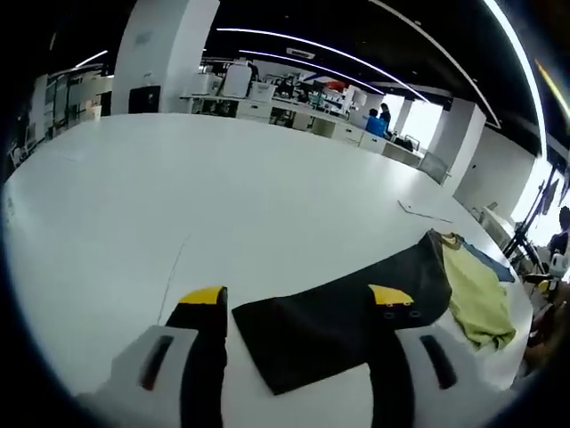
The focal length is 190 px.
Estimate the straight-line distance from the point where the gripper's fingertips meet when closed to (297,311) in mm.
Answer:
55

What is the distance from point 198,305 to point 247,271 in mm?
102

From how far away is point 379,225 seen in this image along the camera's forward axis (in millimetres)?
326

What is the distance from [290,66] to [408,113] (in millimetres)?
4203

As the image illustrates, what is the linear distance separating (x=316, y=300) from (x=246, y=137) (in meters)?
0.516

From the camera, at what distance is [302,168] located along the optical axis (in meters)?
0.450

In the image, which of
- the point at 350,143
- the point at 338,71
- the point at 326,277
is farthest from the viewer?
the point at 338,71

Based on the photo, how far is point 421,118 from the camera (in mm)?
4329

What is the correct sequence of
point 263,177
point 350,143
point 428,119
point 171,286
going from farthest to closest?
point 428,119, point 350,143, point 263,177, point 171,286

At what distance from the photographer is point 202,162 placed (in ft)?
1.134

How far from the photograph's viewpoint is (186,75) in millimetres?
1682

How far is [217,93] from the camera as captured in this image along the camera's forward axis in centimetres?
173.5

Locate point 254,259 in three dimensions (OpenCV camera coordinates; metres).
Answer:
(-0.043, 0.055, 0.196)

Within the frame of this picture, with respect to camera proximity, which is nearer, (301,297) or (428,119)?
(301,297)

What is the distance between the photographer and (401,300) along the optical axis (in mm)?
85

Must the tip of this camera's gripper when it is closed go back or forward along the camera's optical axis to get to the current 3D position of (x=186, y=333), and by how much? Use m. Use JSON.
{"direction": "back", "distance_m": 0.069}

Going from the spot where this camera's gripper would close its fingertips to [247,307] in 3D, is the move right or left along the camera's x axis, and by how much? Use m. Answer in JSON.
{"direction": "left", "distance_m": 0.039}

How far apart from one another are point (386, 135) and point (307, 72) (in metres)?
4.625

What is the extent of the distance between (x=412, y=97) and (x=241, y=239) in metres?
6.936

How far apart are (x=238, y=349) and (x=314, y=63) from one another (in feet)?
22.721

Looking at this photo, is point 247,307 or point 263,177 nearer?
point 247,307

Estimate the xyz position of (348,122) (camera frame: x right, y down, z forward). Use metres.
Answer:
(0.824, -1.306, 2.547)

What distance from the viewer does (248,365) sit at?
0.104m

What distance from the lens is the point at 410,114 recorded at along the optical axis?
4.760m

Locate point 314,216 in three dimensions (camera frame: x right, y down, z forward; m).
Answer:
(0.032, 0.011, 0.294)

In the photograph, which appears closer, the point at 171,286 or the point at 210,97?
the point at 171,286

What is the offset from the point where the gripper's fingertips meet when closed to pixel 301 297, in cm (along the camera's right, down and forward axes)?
(1.0, 3.6, 4.6)
